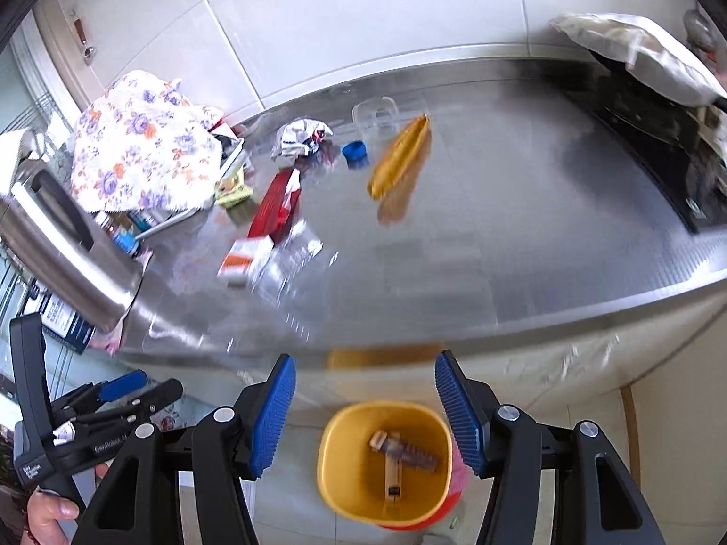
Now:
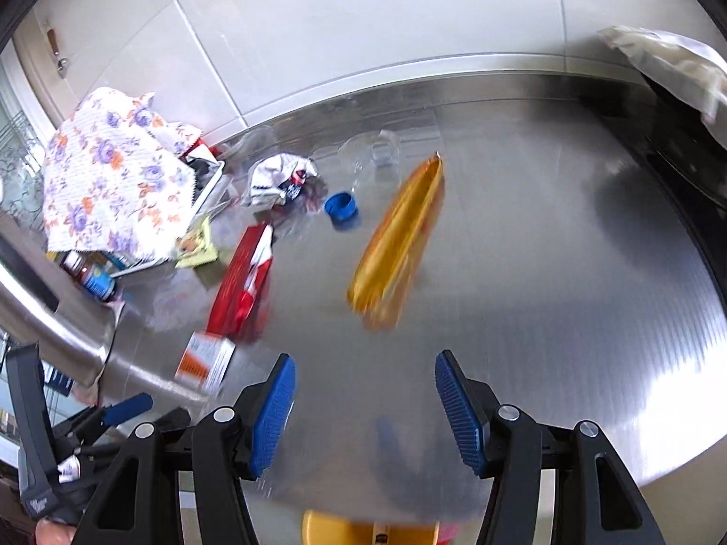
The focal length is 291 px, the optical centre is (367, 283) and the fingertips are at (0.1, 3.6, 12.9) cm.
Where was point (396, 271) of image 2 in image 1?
[400, 182]
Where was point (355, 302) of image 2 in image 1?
[372, 194]
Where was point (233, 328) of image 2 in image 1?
[273, 229]
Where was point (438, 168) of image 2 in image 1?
[426, 123]
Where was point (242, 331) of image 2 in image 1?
[280, 233]
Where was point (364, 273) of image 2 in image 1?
[378, 176]
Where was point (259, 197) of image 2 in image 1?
[287, 150]
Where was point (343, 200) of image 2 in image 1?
[356, 145]
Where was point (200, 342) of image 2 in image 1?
[243, 244]
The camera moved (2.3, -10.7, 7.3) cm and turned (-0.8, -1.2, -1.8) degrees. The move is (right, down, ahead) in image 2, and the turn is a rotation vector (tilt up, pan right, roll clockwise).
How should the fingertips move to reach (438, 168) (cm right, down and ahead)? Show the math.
Match in image 1: (426, 123)
Lens distortion: too large to triangulate
Depth by eye ≈ 27.6 cm
Right of the camera ≈ 7.3 cm
Down from the camera ≈ -11.8 cm
Offset = (right, down, depth) - fingertips = (7.3, -11.8, 27.6) - (0.1, 3.6, 12.9) = (7.2, -15.4, 14.7) cm
Would closing now pinch that exact spot? no
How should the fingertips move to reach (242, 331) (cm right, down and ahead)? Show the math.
Match in image 1: (280, 233)
Lens distortion: small
Corrected for the turn = (280, 233) rotated by (0.8, 1.2, 1.8) degrees = (288, 227)
Shift in y = 227 - 331 = -104 px
Pixels from centre = 227 - 283 = -56 px
Depth = (focal length × move down - pixels from centre × move ahead) / shift = (291 × (-10.7) - (-56) × 7.3) / (-104) = (-3113.7 - (-408.8)) / (-104) = -2704.9 / (-104) = 26.0 cm
Right of the camera ≈ -12.1 cm
Down from the camera ≈ 4.6 cm
Offset = (right, down, depth) - fingertips = (-12.1, 4.6, 26.0) - (0.1, 3.6, 12.9) = (-12.2, 1.0, 13.1) cm
Would closing now pinch that exact spot? no
